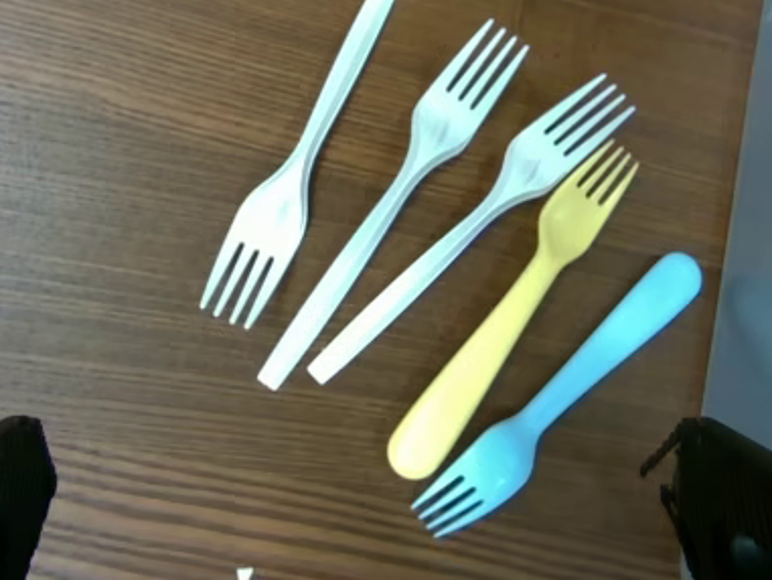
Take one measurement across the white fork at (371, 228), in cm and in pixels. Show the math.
Physical size ~ 17.8 cm
Edges: (267, 386), (503, 32)
Apparent size = sqrt((503 - 267)**2 + (386 - 32)**2) = 425 px
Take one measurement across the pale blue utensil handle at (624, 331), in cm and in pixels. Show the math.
Physical size ~ 10.0 cm
Edges: (529, 427), (694, 262)
Apparent size = sqrt((694 - 529)**2 + (427 - 262)**2) = 233 px
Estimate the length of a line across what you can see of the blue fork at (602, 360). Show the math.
Physical size ~ 15.5 cm
Edges: (430, 530), (698, 267)
Apparent size = sqrt((698 - 430)**2 + (530 - 267)**2) = 375 px
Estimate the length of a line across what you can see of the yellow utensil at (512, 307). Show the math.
Physical size ~ 16.4 cm
Edges: (402, 473), (619, 148)
Apparent size = sqrt((619 - 402)**2 + (473 - 148)**2) = 391 px
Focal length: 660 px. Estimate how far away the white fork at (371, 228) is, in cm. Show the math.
Depth = focal length * physical size / apparent size = 660 * 17.8 / 425 = 27.6 cm
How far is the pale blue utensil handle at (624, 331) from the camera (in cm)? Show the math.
Depth = focal length * physical size / apparent size = 660 * 10.0 / 233 = 28.3 cm
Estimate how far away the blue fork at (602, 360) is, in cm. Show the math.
Depth = focal length * physical size / apparent size = 660 * 15.5 / 375 = 27.3 cm
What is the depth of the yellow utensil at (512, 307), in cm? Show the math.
Depth = focal length * physical size / apparent size = 660 * 16.4 / 391 = 27.7 cm
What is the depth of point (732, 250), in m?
0.291
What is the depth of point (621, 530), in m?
0.266
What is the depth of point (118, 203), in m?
0.249
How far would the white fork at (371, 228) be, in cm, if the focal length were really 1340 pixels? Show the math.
Depth = focal length * physical size / apparent size = 1340 * 17.8 / 425 = 56.1 cm
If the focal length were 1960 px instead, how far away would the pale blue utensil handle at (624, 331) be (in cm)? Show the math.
Depth = focal length * physical size / apparent size = 1960 * 10.0 / 233 = 84.1 cm
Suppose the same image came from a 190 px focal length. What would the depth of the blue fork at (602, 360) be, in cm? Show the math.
Depth = focal length * physical size / apparent size = 190 * 15.5 / 375 = 7.9 cm
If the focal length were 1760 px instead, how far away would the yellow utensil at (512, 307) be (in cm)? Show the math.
Depth = focal length * physical size / apparent size = 1760 * 16.4 / 391 = 73.8 cm
